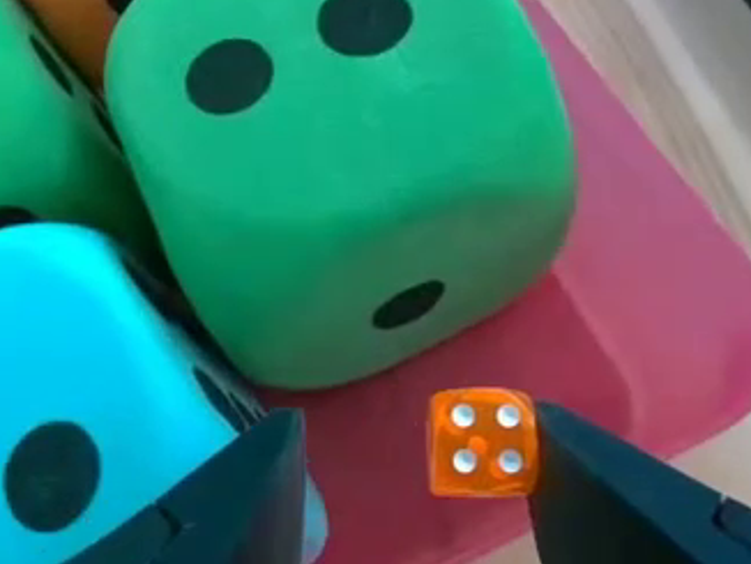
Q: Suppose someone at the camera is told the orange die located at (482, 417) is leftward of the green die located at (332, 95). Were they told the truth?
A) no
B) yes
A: A
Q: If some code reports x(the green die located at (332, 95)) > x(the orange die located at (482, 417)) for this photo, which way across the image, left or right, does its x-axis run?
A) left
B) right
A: A
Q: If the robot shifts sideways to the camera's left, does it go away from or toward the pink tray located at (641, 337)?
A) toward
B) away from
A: B
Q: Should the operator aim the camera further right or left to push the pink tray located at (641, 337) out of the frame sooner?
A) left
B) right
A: A
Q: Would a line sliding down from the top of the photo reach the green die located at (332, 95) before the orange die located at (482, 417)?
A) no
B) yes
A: B
